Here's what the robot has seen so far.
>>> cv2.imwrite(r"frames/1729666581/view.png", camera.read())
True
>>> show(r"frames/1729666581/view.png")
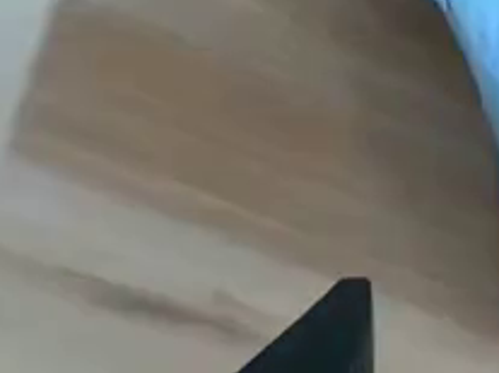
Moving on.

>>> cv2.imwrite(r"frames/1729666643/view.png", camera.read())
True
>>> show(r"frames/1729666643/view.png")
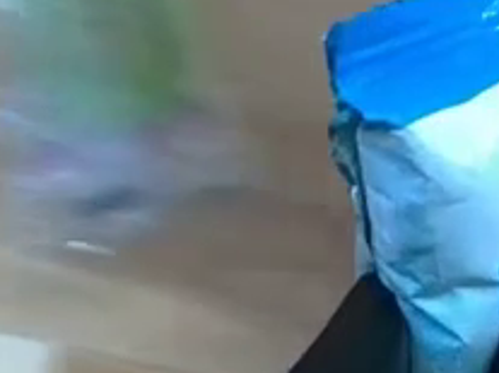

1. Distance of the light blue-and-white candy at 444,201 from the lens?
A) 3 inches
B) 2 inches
A
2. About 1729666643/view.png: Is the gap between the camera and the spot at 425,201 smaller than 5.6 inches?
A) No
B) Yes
B
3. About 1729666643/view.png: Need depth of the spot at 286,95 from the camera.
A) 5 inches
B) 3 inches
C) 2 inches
A
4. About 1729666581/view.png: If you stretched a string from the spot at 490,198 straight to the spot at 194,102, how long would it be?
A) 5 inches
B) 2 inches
B
